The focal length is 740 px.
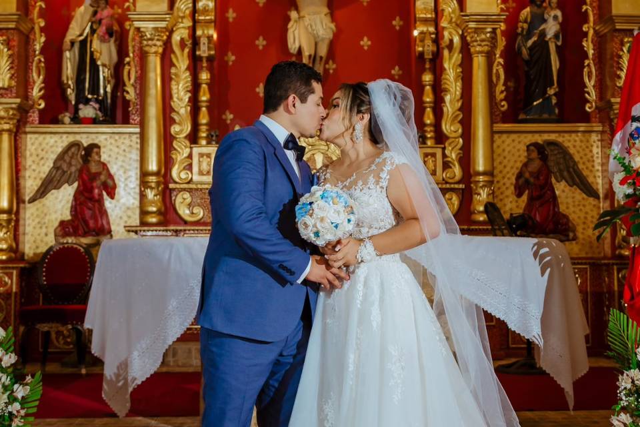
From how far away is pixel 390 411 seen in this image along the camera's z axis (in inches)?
106

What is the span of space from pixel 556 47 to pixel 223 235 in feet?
19.6

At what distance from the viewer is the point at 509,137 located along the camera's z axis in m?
7.62

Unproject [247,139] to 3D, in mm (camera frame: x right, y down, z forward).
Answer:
(-258, -262, 2604)

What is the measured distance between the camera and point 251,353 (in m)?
2.60

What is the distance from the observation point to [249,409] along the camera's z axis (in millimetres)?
2615

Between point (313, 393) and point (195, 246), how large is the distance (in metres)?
1.59

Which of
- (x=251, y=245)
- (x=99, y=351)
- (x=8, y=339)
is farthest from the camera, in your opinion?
(x=99, y=351)

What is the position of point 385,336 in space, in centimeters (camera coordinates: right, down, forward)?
(25, 47, 283)

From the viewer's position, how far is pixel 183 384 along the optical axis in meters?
5.71

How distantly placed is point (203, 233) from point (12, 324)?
2.18m

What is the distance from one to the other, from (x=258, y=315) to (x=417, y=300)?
696 millimetres

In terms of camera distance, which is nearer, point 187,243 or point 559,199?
point 187,243

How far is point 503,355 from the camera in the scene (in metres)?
6.85

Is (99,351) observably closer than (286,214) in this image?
No

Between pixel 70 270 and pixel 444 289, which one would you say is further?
pixel 70 270

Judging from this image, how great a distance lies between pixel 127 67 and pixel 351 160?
5052mm

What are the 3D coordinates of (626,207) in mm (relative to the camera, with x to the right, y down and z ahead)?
(1559, -32, 3754)

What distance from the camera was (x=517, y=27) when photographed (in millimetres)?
7898

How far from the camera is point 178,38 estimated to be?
7238 mm

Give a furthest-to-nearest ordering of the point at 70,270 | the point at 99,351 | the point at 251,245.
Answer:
1. the point at 70,270
2. the point at 99,351
3. the point at 251,245

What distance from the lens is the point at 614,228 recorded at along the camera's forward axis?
755 centimetres

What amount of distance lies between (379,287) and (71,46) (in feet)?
19.1
